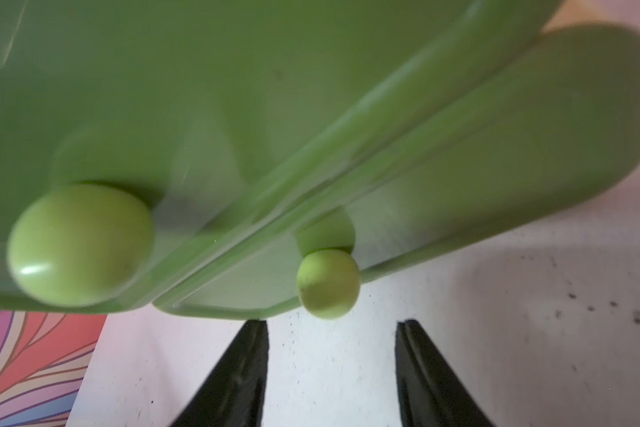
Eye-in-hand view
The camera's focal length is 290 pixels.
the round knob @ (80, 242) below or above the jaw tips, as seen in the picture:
above
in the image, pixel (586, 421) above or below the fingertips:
below
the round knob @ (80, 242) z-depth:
5.6 centimetres
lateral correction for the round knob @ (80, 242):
left
